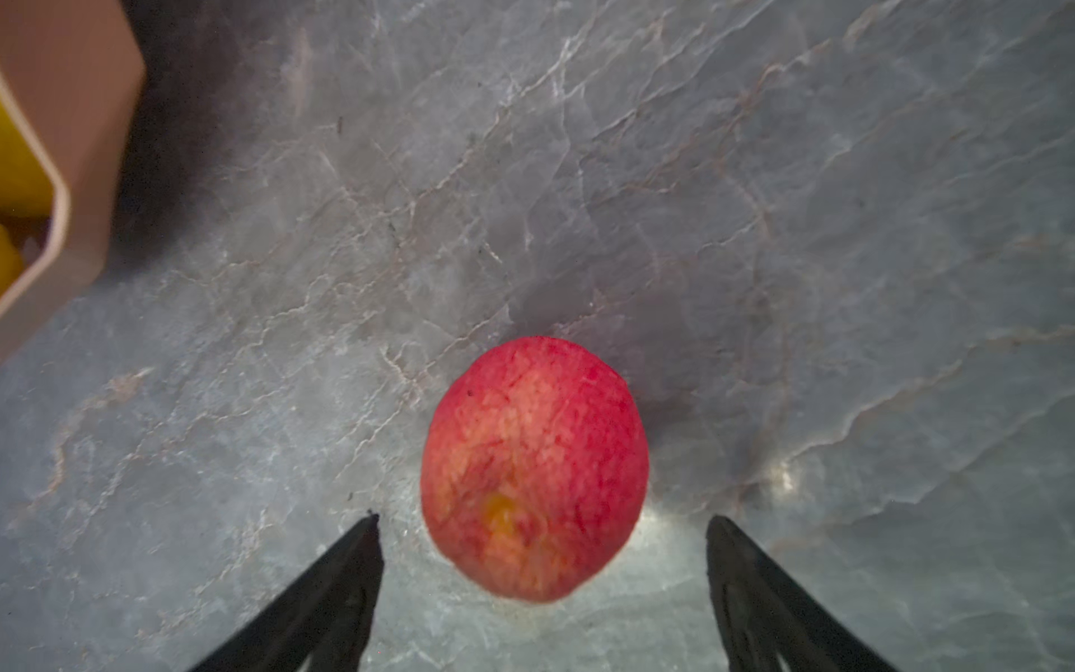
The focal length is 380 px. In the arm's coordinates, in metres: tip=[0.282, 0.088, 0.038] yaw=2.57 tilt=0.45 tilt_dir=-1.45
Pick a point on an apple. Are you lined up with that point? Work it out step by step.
Apple: pixel (533, 465)
Going straight down, the gripper lands at: (539, 537)
Gap right in the picture ~ 0.005 m
Gap up in the picture ~ 0.028 m
Picture right, in the arm's axes = (cos(yaw), sin(yaw)) = (cos(2.57), sin(2.57)) = (-0.841, 0.541)
Picture up, in the arm's axes = (-sin(yaw), cos(yaw)) = (-0.541, -0.841)
Move = gap right * picture right + gap up * picture up = 0.005 * (-0.841, 0.541) + 0.028 * (-0.541, -0.841) = (-0.019, -0.021) m
Goal = tip + move = (0.282, 0.088) + (-0.019, -0.021) = (0.263, 0.067) m
Length of the move = sqrt((-0.019)**2 + (-0.021)**2) = 0.028 m
Lined up (within 0.02 m)? 0.028 >= 0.02, so no
